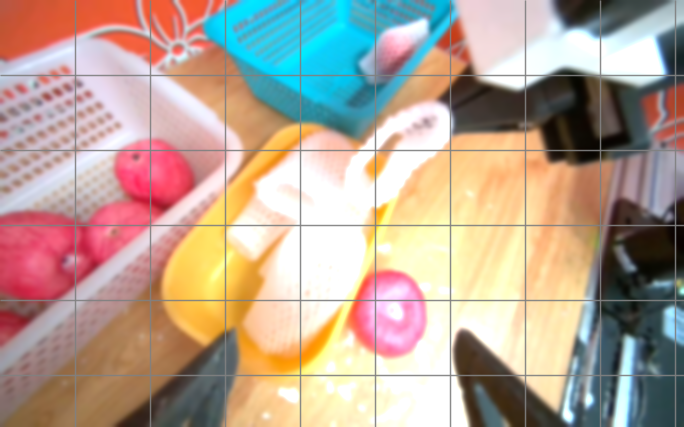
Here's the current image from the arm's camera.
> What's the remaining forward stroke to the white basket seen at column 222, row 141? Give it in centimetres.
19.4
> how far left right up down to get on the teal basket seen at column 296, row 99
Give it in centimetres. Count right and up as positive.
(-6.9, 6.2)
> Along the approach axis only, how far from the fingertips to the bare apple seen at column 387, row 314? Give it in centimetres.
10.8
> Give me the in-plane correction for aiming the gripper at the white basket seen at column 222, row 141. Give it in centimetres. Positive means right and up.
(-13.2, 3.1)
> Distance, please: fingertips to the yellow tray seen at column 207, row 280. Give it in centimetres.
24.4
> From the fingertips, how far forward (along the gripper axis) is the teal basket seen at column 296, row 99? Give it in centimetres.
30.0
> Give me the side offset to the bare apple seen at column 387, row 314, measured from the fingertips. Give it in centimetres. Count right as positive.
4.2
